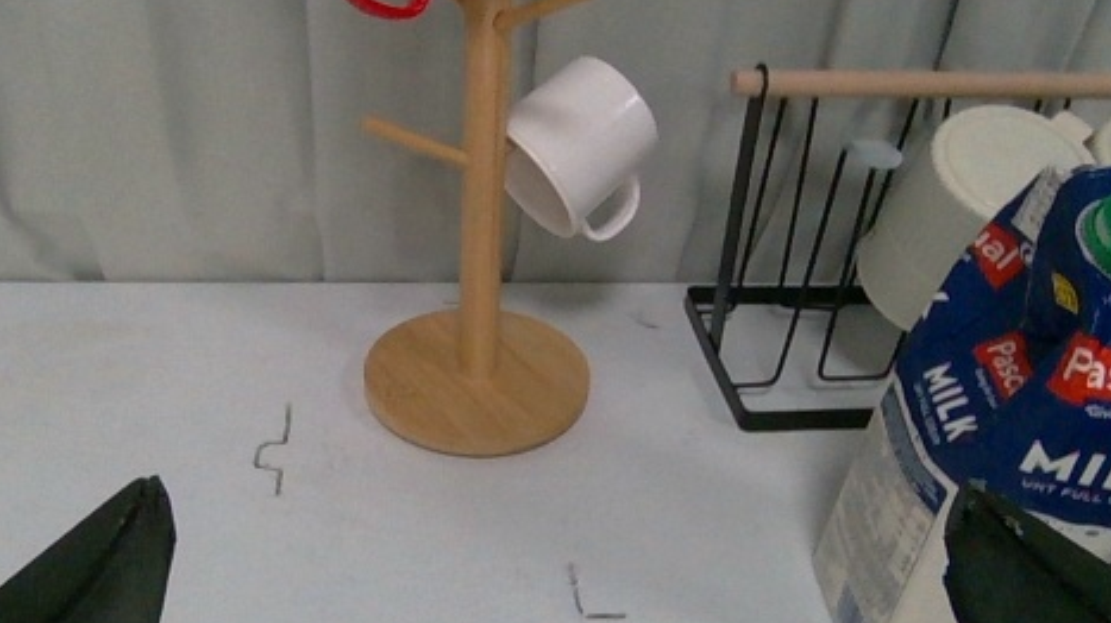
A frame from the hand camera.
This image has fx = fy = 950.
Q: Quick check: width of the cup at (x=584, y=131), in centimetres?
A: around 8.5 centimetres
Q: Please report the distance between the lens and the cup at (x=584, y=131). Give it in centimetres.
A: around 46.4 centimetres
